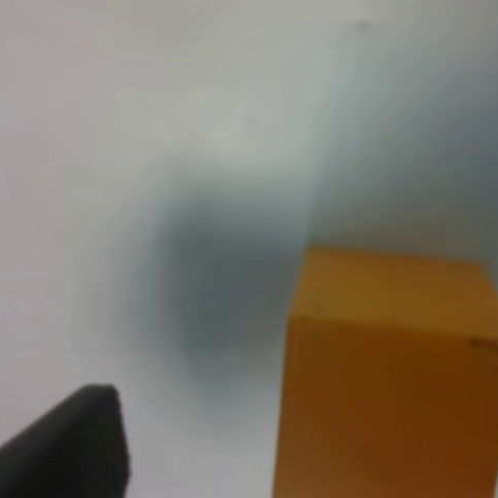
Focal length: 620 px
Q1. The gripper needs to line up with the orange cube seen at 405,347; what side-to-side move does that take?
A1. Right: 0.3 inches

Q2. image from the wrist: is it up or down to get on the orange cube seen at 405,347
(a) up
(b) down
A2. a

